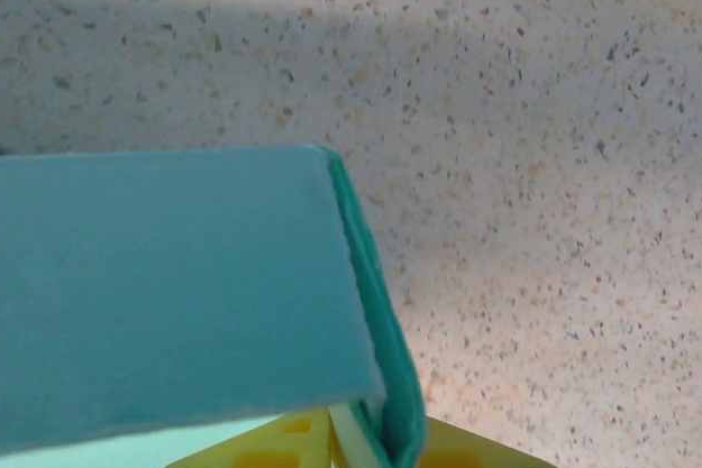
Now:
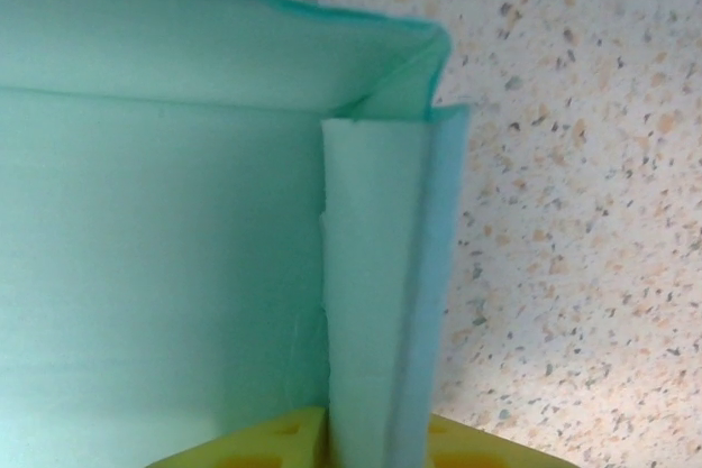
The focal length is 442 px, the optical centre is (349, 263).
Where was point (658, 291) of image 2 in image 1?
[550, 287]
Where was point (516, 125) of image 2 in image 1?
[420, 174]
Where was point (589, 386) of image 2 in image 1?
[502, 358]
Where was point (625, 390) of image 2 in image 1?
[534, 363]
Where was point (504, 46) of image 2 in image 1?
[407, 129]
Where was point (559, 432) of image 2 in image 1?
[482, 393]
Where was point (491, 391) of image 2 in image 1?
[422, 354]
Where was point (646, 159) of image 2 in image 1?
[522, 194]
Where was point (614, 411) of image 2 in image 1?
[528, 380]
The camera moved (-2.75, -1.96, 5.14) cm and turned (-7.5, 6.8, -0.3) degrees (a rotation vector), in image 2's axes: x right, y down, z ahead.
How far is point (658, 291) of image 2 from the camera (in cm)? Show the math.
In image 1: (550, 287)
Lens distortion: small
With the camera's turn undone = (550, 287) rotated by (7.5, -6.8, 0.3) degrees = (490, 230)
Parallax in x = 490 - 658 = -168 px
Pixels from centre = 490 - 349 = 141 px
Depth = (focal length * move right - pixels from centre * move ahead) / parallax = (442 * (-2.75) - 141 * 5.14) / (-168) = (-1215.5 - 724.74) / (-168) = -1940.24 / (-168) = 11.5 cm
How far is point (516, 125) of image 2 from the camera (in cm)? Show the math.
In image 1: (420, 174)
Lens distortion: small
With the camera's turn undone = (420, 174) rotated by (7.5, -6.8, 0.3) degrees = (369, 113)
Parallax in x = 369 - 516 = -147 px
Pixels from centre = 369 - 349 = 20 px
Depth = (focal length * move right - pixels from centre * move ahead) / parallax = (442 * (-2.75) - 20 * 5.14) / (-147) = (-1215.5 - 102.8) / (-147) = -1318.3 / (-147) = 9.0 cm
